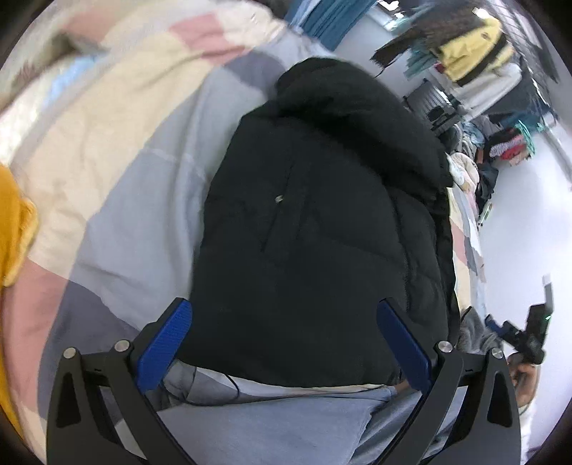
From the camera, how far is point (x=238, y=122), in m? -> 0.279
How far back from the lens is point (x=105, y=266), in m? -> 0.158
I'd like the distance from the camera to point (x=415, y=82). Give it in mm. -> 1590
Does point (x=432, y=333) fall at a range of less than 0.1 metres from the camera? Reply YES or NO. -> NO.
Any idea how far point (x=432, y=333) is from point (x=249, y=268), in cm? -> 30.2
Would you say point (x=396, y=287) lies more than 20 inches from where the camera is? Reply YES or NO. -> NO.
